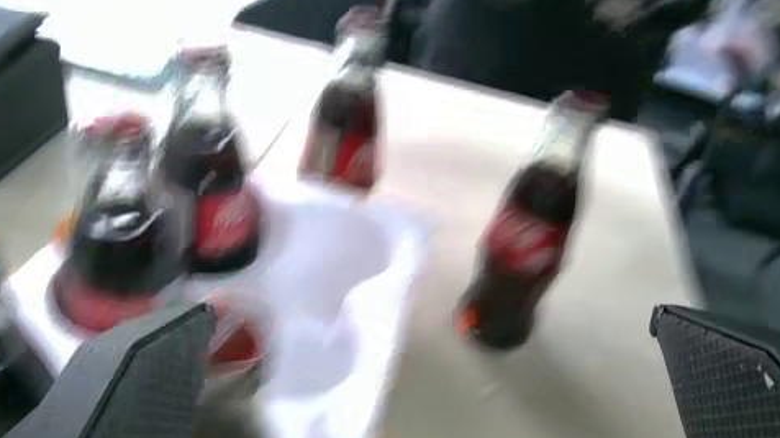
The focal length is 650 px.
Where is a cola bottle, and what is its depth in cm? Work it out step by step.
Location: (202, 159)
Edge pixels: (182, 51), (228, 271)
Size in the image = sqrt((228 - 182)^2 + (271 - 51)^2) = 225 px
Actual size: about 11.1 cm
Distance = focal length * actual size / size in the image = 650 * 11.1 / 225 = 32.1 cm
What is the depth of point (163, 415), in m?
0.081
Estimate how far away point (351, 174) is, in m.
0.426
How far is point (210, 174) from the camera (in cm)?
31.8
